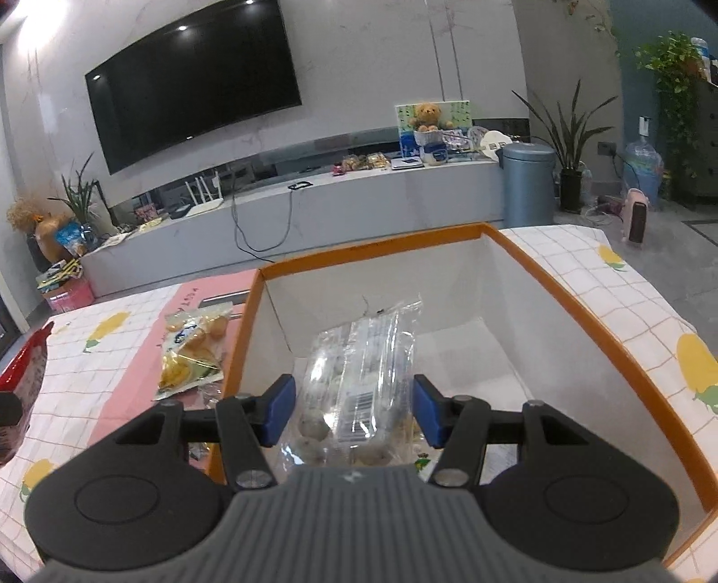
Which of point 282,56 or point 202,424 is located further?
point 282,56

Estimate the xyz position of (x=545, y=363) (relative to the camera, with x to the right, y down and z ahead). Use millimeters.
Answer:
(137, 44, 211)

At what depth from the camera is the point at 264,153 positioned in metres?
1.541

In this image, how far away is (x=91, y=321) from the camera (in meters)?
0.526

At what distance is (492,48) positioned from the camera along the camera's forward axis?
1202 millimetres

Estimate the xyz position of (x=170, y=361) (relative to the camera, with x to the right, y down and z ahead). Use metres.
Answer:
(-0.187, 0.060, 0.304)

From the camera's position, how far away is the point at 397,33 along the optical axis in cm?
119.3

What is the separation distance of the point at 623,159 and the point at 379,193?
1.549 m

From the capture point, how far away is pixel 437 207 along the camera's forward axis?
1432 millimetres

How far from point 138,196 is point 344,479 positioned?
211.1cm

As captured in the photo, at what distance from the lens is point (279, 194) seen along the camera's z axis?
55.08 inches

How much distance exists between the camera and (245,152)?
4.990ft

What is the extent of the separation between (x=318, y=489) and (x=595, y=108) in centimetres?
200.1

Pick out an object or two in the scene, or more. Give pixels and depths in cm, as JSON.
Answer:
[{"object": "TV bench", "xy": [314, 211], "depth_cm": 144.5}, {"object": "blue bin", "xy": [527, 184], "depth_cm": 117.7}, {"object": "orange-rimmed box", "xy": [574, 308], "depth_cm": 16.6}]

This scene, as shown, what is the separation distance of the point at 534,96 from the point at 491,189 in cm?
64.2

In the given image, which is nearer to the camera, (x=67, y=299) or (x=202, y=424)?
(x=202, y=424)

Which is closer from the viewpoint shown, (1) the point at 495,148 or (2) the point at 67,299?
(1) the point at 495,148

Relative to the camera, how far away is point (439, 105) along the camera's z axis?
1.376m
